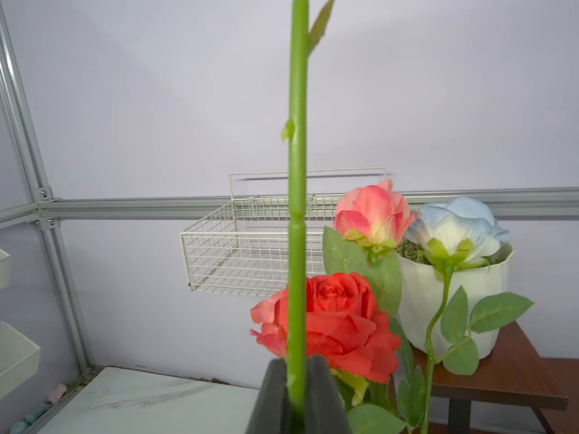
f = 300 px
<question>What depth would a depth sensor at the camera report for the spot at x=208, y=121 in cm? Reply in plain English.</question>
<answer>Estimated at 53.4 cm.</answer>
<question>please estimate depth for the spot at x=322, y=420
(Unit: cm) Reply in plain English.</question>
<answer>Around 6.9 cm.</answer>
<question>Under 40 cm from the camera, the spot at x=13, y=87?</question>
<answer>no</answer>
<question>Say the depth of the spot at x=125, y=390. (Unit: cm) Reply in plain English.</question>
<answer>About 70.7 cm from the camera.</answer>
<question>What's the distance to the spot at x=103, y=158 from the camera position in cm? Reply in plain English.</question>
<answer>The depth is 62.9 cm.</answer>
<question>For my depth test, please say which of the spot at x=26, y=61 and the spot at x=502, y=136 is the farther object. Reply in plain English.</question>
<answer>The spot at x=26, y=61 is further away.</answer>
